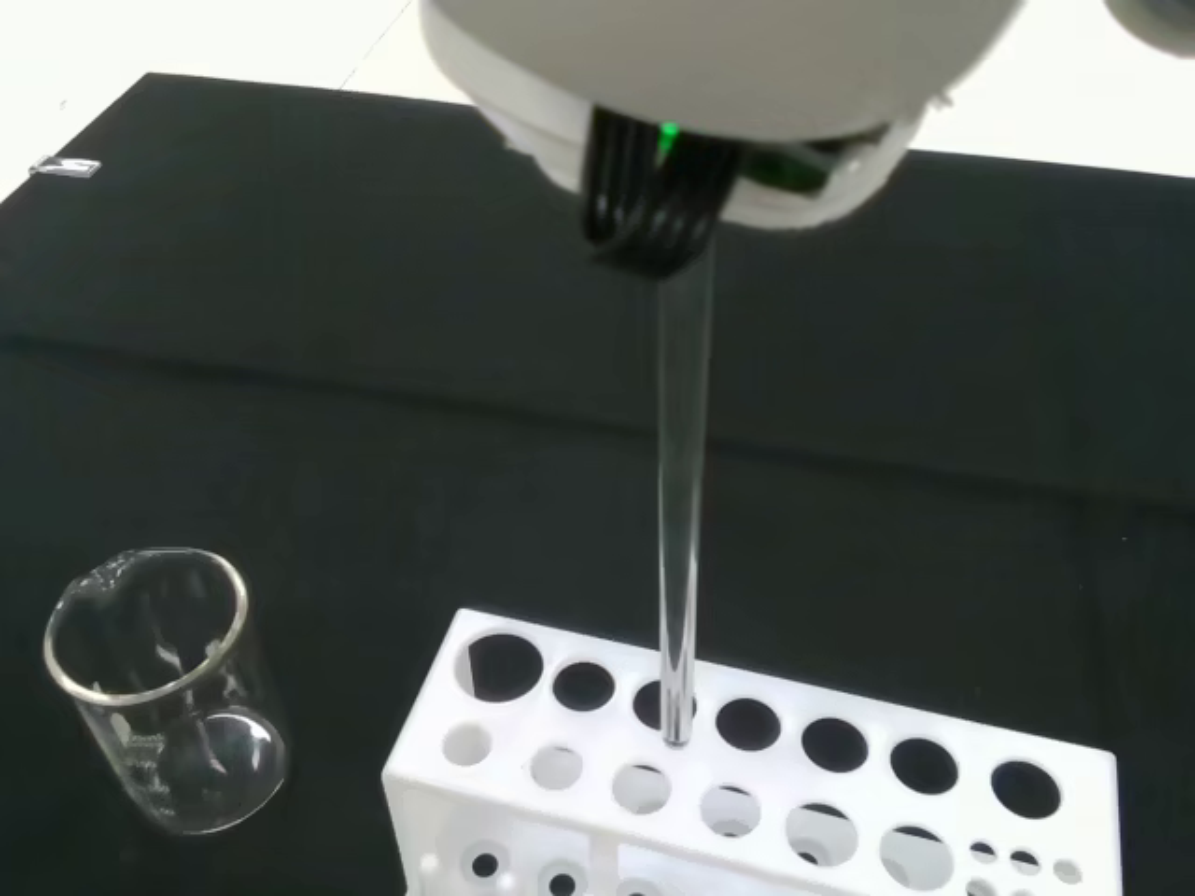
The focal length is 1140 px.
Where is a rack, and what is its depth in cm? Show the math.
Pixel: (747, 794)
Edge pixels: (393, 753), (1106, 753)
Apparent size = 1106 - 393 = 713 px
True size ~ 23.5 cm
Distance from the camera = focal length * true size / apparent size = 1140 * 23.5 / 713 = 37.6 cm
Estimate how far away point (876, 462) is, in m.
0.597
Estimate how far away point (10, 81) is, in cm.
91.1
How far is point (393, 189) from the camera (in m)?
0.791
